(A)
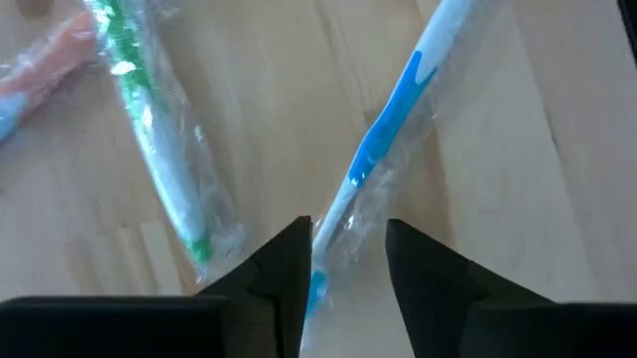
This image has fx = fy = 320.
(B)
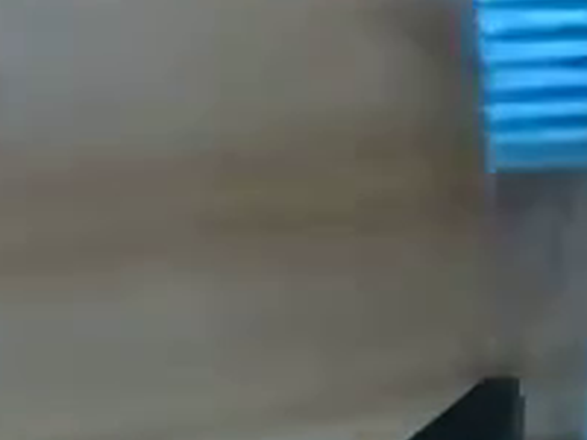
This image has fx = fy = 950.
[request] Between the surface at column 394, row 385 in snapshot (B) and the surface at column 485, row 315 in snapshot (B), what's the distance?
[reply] Around 0.014 m.
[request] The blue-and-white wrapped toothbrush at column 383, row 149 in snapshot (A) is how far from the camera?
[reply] Around 0.135 m.
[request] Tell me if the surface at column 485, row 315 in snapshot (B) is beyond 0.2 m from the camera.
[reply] Nope.
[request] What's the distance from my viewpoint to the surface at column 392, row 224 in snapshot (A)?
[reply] Around 0.099 m.
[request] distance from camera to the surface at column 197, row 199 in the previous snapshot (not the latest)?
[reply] Around 0.129 m.
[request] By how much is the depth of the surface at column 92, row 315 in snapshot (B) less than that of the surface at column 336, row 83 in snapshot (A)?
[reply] 0.029 m.
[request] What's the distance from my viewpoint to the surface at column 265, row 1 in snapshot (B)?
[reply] Around 0.096 m.
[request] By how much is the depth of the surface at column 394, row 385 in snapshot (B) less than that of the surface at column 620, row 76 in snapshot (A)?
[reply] 0.039 m.
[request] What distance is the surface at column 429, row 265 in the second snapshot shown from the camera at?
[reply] Around 0.105 m.
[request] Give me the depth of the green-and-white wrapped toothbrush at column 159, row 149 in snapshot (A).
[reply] Around 0.125 m.
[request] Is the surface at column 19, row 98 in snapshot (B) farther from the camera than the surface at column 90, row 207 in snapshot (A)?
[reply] Nope.
